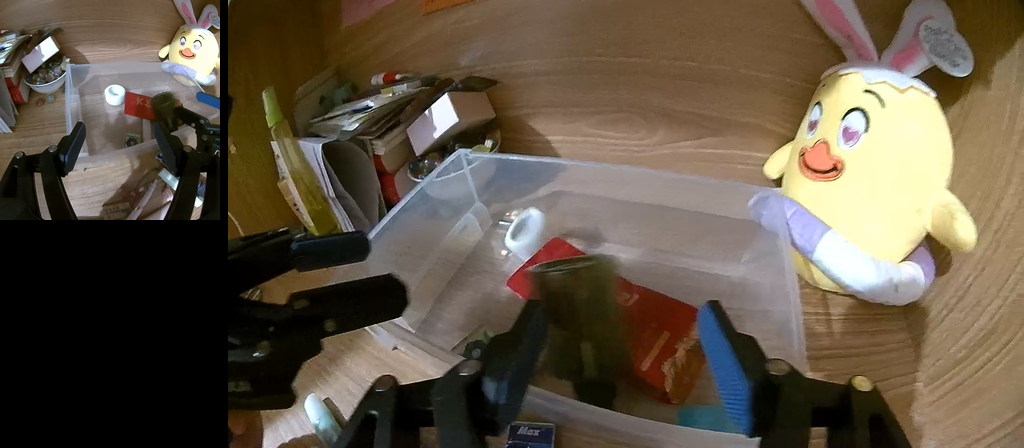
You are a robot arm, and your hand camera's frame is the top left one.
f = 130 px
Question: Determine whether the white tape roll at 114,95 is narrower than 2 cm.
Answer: No

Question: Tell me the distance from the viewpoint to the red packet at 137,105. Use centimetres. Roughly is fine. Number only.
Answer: 23

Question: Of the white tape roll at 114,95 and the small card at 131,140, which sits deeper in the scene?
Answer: white tape roll

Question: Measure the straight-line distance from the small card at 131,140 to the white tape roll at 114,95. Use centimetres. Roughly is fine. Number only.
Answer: 9

